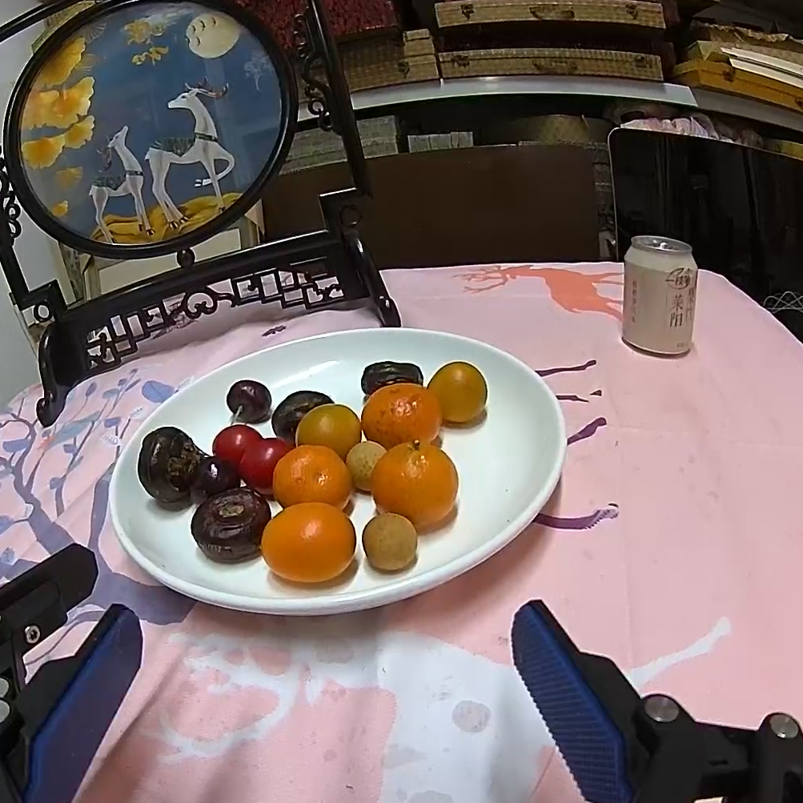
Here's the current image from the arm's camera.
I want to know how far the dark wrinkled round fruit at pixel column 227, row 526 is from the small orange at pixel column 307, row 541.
49 mm
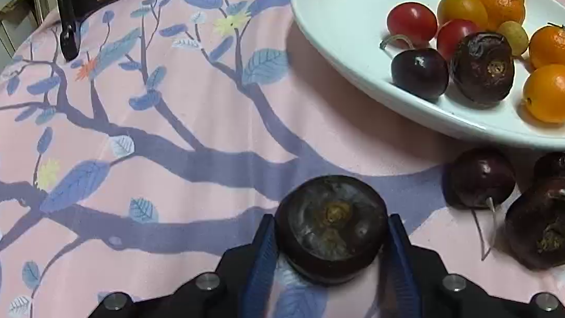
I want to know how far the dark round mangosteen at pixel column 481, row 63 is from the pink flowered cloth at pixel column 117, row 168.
205 mm
